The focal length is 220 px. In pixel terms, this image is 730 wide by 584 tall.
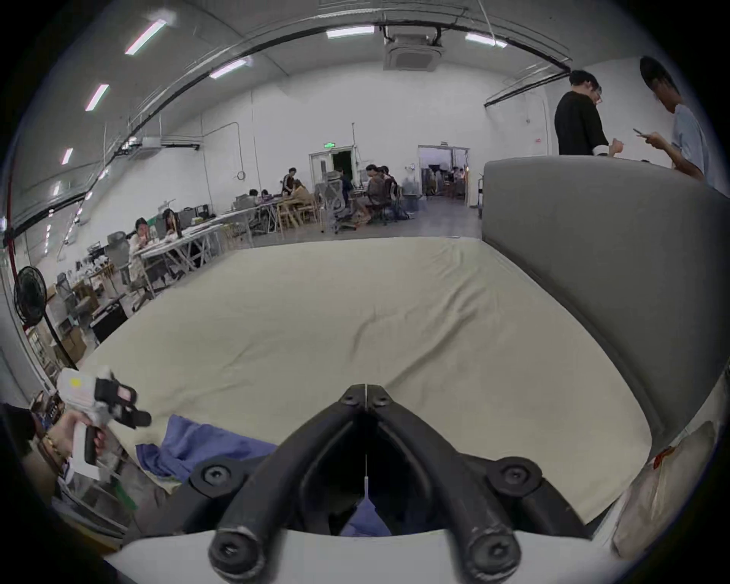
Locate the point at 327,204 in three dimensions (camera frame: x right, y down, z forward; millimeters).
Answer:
(-685, -1599, 3689)

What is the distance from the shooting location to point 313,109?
5.19 meters

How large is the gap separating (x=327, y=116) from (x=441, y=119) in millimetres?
3611

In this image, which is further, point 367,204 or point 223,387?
point 367,204

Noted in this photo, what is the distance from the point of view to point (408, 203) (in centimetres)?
574.1

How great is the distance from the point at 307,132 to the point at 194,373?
759.7cm

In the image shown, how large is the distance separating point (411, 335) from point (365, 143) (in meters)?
7.11

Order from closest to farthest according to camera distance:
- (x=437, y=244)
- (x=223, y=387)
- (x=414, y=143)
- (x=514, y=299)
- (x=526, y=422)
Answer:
(x=526, y=422)
(x=223, y=387)
(x=514, y=299)
(x=437, y=244)
(x=414, y=143)

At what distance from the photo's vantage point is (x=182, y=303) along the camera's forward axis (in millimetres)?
802

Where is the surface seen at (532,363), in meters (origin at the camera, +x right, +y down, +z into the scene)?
(0.384, 0.163, 0.380)

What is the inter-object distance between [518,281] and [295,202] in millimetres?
5226

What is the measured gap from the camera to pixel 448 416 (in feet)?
1.06

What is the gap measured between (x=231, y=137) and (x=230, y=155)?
72.4cm

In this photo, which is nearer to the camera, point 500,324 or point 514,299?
point 500,324

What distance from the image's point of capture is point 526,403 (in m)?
0.30

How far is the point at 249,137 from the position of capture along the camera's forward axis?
558.3cm

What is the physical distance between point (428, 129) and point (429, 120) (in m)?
0.33

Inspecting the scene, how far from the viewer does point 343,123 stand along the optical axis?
5.46m

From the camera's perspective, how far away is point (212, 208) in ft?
22.39

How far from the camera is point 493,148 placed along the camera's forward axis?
536.4 cm

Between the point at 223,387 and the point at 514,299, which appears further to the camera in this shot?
the point at 514,299

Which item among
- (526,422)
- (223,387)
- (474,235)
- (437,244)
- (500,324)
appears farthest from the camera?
(474,235)

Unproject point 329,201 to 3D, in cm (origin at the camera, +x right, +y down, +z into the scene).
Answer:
(-64.7, -164.6, 366.0)
